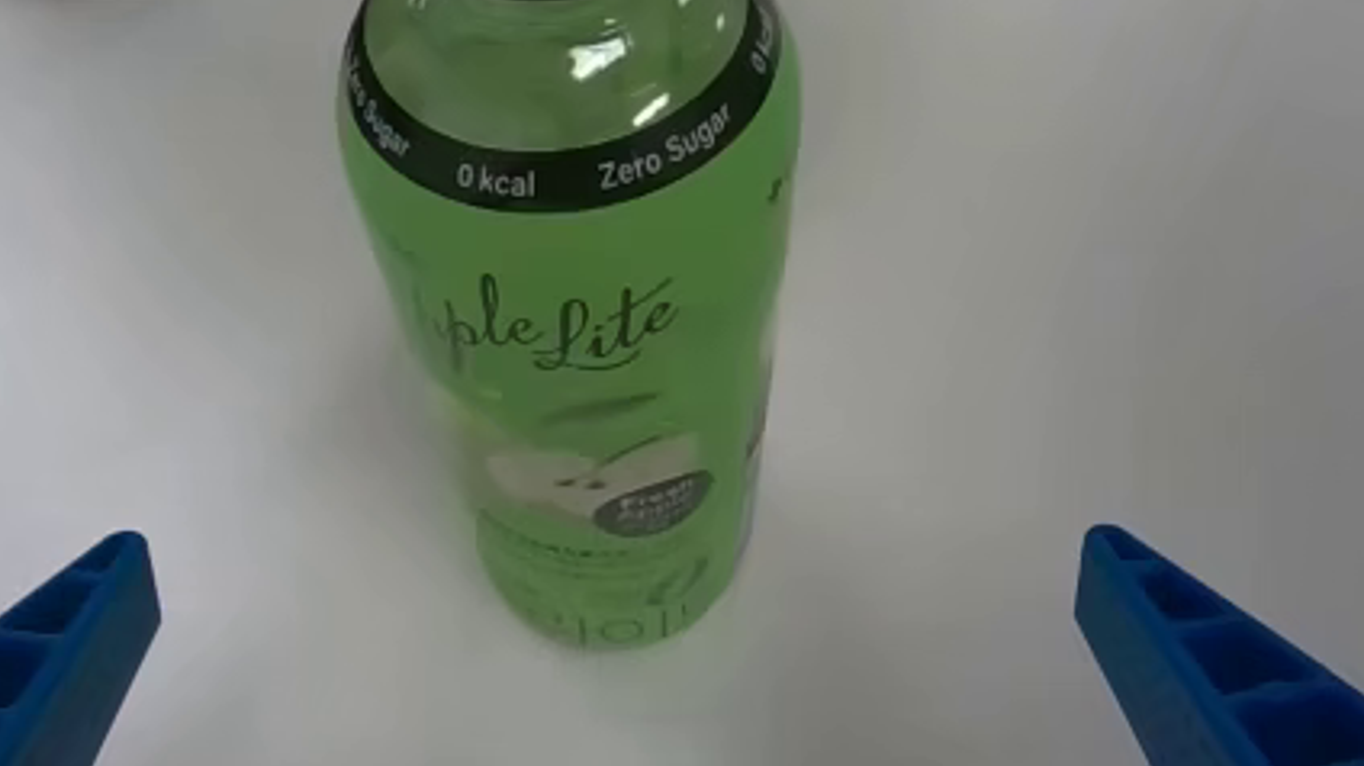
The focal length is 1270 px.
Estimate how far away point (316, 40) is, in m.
0.39
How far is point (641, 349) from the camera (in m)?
0.17
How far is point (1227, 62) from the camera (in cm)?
36.7
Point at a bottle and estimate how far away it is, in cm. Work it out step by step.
Location: (574, 281)
Edges: (342, 151), (796, 151)
Size in the image = 796 - 342 = 454 px
True size ≈ 5.9 cm
Depth = focal length * true size / size in the image = 1270 * 5.9 / 454 = 16.5 cm
